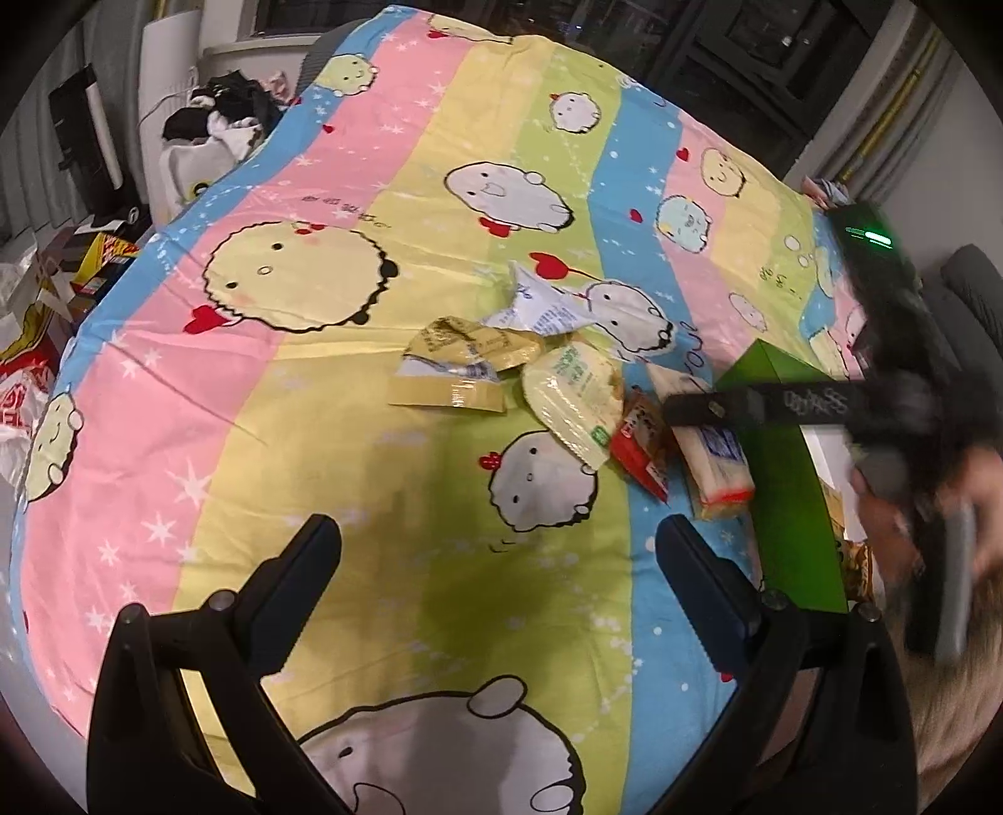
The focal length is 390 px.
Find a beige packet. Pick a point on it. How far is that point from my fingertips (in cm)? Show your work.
Where the fingertips would meet: at (502, 511), depth ≈ 13.1 cm
Beige packet: at (572, 389), depth ≈ 22.9 cm
Forward = object depth − fingertip depth = 22.9 − 13.1 = 9.8 cm
Right of the fingertips ≈ 4.2 cm
Down from the fingertips ≈ -4.8 cm
Distance = √(forward² + right² + down²) = √(9.8² + 4.2² + (-4.8)²) = 11.7 cm
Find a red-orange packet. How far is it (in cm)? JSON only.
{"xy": [639, 439], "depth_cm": 23.3}
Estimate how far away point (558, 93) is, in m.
0.404
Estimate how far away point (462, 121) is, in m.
0.403
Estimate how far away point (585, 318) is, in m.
0.251
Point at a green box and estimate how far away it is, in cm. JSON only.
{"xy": [788, 508], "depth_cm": 22.3}
